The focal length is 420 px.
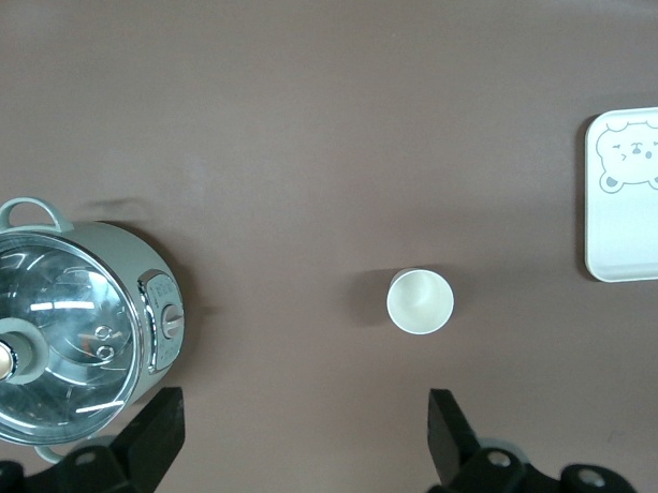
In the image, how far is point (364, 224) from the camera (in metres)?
0.56

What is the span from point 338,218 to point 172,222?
22.6 centimetres

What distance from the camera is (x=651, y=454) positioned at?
0.58m

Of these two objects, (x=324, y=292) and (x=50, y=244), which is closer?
(x=50, y=244)

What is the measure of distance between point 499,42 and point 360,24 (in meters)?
0.18

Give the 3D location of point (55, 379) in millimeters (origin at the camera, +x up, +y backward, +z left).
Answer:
(-153, -472, 314)

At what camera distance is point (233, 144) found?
1.814 ft

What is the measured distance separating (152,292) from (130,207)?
15.2 cm

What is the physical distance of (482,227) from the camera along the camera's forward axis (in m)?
0.55

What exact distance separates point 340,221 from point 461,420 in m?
0.44

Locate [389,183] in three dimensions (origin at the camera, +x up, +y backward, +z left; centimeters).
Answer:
(8.3, -55.2, -7.9)

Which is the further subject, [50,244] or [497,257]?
[497,257]

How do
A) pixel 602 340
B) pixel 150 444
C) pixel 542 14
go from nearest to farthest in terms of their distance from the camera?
pixel 150 444
pixel 542 14
pixel 602 340

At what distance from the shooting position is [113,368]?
18.85 inches

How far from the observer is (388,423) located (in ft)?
1.92

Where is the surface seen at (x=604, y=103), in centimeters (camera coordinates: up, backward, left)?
(18.4, -53.1, -35.5)

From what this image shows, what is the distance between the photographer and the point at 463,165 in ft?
1.79

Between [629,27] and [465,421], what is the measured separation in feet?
2.02

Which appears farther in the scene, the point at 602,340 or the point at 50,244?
the point at 602,340

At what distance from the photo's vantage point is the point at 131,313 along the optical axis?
1.476 ft

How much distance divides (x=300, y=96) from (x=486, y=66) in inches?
9.54

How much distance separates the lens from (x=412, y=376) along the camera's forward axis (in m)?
0.58

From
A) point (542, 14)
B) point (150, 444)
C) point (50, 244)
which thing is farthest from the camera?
point (542, 14)
